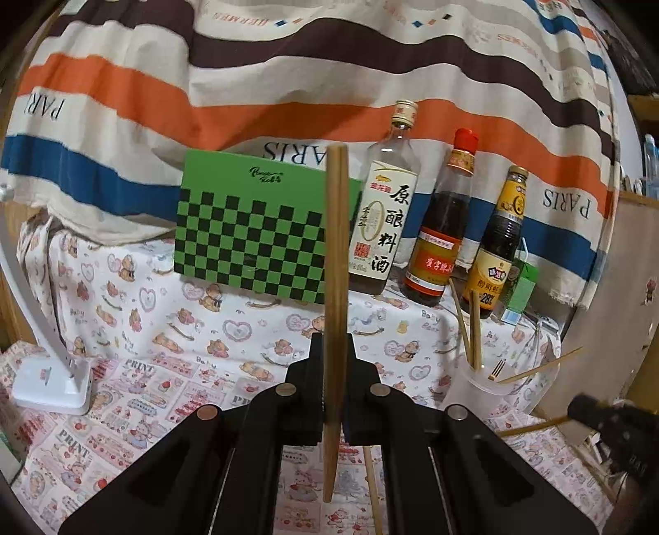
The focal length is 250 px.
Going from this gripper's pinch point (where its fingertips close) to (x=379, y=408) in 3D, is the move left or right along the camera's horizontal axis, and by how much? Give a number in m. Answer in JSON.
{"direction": "right", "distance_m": 0.017}

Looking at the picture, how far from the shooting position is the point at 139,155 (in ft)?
0.744

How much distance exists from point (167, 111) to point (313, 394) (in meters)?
0.343

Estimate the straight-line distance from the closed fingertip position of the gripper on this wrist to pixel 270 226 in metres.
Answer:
0.141

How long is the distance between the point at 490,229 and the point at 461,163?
0.368 ft

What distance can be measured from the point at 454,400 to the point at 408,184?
303 mm

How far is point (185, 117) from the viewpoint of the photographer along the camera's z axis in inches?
9.33

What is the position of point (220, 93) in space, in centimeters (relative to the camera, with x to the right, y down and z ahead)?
(-13.3, -22.6, 23.4)

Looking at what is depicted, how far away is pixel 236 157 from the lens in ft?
0.674

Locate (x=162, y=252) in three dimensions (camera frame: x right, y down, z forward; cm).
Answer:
(-20.9, -2.8, 27.1)

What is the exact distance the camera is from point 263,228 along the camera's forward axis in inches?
9.17

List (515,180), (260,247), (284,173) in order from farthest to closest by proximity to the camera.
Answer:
(515,180)
(260,247)
(284,173)

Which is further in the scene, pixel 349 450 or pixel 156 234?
pixel 156 234

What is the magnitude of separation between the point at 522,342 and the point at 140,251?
62.9 centimetres

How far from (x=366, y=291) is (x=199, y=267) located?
0.674 ft

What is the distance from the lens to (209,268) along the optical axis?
243mm

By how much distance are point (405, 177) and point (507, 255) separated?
0.199m

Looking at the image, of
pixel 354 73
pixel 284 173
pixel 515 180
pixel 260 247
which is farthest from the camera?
pixel 515 180

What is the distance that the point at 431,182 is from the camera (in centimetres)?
31.0

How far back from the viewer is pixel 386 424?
0.213 feet

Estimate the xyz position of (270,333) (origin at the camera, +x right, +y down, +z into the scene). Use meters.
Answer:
(-0.070, 0.072, 0.299)

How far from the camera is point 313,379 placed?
3.42 inches

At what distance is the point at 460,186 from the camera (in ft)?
0.974

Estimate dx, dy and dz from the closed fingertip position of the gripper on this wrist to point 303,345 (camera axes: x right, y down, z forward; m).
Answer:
(-0.030, 0.055, 0.180)

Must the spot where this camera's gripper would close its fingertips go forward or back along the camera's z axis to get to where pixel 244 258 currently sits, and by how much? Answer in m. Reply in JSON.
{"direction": "forward", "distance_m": 0.112}

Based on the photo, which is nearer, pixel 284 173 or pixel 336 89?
pixel 284 173

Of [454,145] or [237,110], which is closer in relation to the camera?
[237,110]
